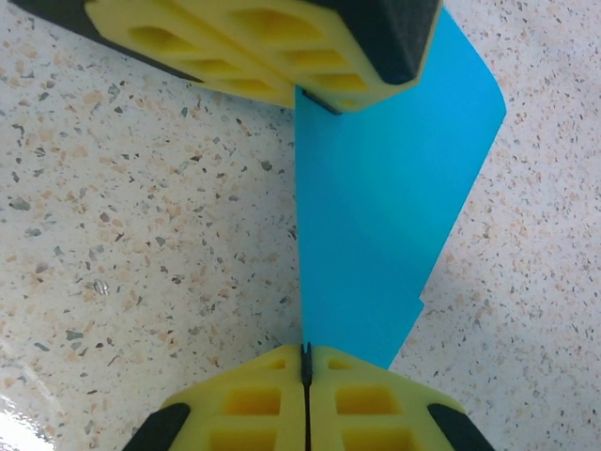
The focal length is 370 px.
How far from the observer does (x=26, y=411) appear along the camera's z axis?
93 millimetres

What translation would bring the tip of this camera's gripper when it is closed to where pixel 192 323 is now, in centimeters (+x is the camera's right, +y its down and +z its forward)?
(-3.4, -0.6, 1.7)

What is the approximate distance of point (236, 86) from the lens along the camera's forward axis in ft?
0.281

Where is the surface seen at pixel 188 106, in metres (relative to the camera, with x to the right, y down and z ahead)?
(-0.036, -0.039, 0.117)

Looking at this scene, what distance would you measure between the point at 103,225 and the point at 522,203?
6.66 inches

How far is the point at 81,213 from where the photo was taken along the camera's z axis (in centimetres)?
10.3

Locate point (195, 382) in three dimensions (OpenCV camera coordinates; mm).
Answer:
(-31, 45, 108)

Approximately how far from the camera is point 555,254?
0.170 m

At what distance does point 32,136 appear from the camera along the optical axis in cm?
10.1

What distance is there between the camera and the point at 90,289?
0.332 ft

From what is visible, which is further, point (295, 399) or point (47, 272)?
point (47, 272)

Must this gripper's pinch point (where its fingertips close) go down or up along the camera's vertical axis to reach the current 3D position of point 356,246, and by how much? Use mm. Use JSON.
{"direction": "up", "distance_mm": 29}

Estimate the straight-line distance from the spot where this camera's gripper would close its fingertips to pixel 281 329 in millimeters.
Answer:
27

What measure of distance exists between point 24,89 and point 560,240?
216 mm

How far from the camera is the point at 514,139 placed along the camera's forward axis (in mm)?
169

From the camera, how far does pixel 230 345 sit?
0.113 metres

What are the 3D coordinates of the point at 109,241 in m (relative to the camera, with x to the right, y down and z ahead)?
(-0.055, 0.004, 0.104)

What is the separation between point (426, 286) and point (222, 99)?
0.101 meters

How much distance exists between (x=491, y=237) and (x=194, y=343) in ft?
0.415

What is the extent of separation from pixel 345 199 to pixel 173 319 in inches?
2.62

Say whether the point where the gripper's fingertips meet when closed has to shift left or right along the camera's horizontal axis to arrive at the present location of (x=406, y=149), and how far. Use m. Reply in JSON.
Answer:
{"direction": "right", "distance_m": 0.038}

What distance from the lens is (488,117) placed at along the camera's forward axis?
0.535 feet

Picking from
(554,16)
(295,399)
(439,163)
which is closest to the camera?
(295,399)

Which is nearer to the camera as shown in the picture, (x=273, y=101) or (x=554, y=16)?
(x=273, y=101)

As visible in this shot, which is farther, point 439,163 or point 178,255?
point 439,163

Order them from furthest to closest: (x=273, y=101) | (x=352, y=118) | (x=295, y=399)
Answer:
(x=352, y=118)
(x=273, y=101)
(x=295, y=399)

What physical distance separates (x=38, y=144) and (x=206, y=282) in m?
0.060
